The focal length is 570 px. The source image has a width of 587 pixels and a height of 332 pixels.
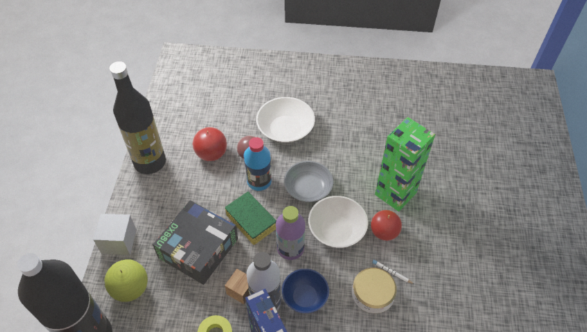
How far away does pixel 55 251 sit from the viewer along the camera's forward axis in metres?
1.988

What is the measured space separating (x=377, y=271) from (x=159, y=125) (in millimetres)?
640

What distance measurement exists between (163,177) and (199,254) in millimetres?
260

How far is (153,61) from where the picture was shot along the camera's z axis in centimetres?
254.5

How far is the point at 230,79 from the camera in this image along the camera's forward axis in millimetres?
1488

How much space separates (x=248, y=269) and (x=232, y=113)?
0.514 m

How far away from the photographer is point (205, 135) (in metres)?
1.282

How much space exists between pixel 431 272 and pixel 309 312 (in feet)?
0.896

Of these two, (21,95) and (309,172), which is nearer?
(309,172)

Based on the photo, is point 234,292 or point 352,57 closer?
point 234,292

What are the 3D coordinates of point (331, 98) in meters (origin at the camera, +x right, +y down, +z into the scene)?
(0.098, -0.172, 1.449)

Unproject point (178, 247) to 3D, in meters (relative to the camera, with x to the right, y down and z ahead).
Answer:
(-0.228, 0.162, 1.132)

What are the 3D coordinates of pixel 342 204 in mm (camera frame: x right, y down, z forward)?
(107, 83, 1235)

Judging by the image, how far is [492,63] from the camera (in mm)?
2541

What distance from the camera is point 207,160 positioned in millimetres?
1302

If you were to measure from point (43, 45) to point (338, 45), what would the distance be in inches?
52.94

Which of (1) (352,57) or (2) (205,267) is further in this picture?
(1) (352,57)

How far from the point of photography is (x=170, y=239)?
114.2cm

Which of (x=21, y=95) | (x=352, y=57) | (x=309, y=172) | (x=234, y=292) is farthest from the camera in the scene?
(x=21, y=95)

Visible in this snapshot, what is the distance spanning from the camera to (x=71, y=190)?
84.15 inches

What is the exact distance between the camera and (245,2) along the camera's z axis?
9.147ft

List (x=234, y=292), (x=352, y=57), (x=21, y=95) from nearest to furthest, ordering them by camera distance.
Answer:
1. (x=234, y=292)
2. (x=352, y=57)
3. (x=21, y=95)

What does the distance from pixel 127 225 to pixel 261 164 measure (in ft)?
0.985
